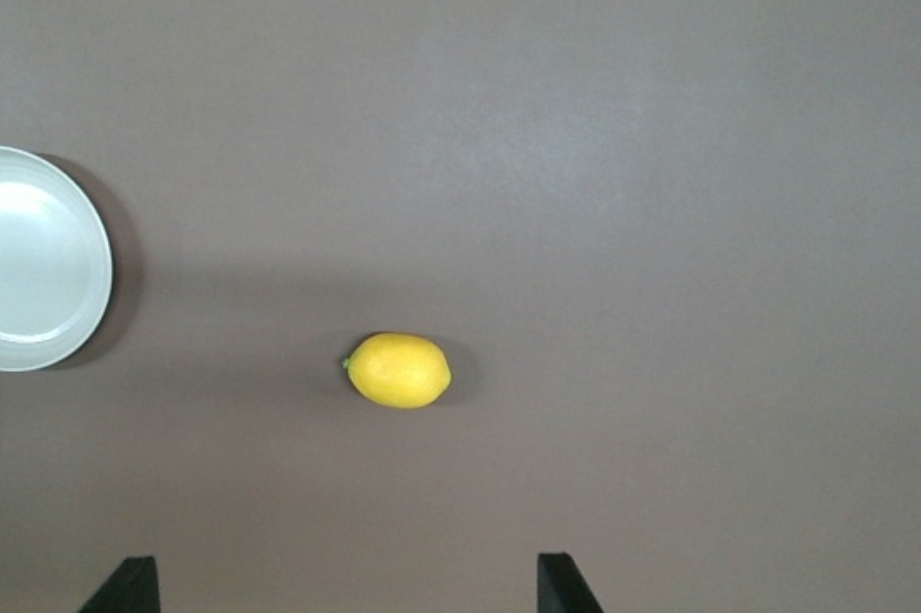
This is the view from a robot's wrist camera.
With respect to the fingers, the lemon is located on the right.
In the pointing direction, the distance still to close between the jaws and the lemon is 14.5 inches.
